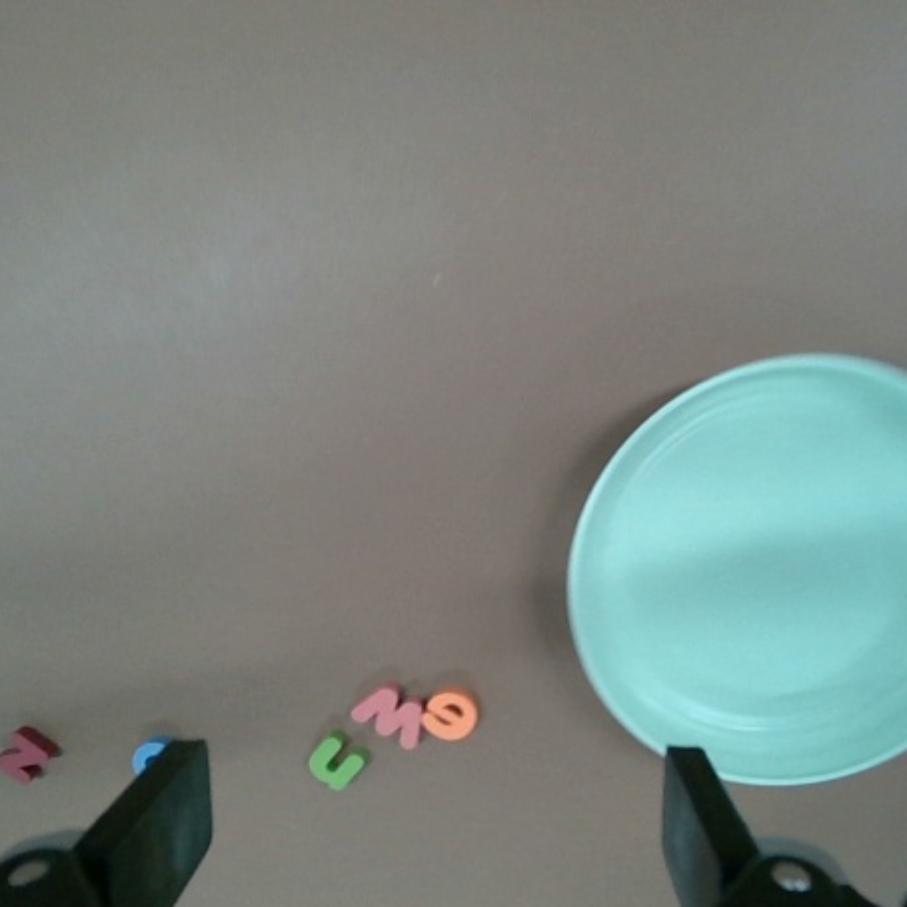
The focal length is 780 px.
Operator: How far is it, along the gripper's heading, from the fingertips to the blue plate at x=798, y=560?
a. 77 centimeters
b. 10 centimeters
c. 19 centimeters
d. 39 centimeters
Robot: c
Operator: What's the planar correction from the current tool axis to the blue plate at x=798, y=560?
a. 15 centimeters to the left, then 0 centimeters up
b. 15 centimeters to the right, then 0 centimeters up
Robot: b
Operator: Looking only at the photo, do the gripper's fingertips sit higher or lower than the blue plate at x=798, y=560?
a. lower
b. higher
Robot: a
